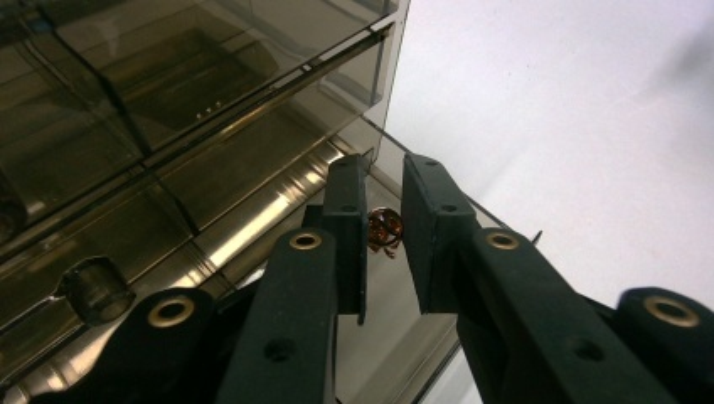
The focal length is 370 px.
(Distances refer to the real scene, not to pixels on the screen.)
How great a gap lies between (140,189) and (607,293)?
0.536ft

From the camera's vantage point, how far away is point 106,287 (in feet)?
0.240

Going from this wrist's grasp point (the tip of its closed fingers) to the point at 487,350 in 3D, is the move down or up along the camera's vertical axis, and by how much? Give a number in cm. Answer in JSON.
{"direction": "down", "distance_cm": 2.7}

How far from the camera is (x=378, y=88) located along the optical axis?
0.414ft

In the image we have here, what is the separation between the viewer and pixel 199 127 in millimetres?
76

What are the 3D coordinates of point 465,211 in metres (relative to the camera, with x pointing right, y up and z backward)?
(0.024, -0.002, -0.083)

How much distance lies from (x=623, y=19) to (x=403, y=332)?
27.8cm

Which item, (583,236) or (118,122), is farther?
(583,236)

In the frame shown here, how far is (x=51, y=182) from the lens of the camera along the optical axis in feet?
0.192

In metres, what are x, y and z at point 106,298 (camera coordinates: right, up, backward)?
(-0.050, -0.019, -0.072)

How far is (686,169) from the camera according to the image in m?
0.184

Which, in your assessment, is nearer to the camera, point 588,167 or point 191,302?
point 191,302

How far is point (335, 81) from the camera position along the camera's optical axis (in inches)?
4.12

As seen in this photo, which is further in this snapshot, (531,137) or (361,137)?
(531,137)

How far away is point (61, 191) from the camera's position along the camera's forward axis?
0.061 metres

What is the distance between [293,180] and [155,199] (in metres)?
0.079

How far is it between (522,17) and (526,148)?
0.123m

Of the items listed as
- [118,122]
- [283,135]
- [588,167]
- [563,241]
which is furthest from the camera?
[588,167]

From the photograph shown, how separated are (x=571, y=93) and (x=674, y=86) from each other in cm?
7.1

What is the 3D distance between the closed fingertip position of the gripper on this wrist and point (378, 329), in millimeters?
46

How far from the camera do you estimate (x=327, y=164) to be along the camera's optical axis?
162mm

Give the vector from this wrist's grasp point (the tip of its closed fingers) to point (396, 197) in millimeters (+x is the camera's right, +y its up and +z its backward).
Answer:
(7, 4, -44)

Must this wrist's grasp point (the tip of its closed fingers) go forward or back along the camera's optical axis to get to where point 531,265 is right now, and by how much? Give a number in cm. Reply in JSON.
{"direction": "back", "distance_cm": 4.4}

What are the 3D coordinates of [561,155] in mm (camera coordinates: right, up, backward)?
(102, 23, -182)

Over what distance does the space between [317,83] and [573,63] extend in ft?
0.654

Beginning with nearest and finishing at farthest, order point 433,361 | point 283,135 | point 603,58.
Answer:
point 283,135, point 433,361, point 603,58

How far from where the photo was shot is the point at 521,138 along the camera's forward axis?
0.609ft
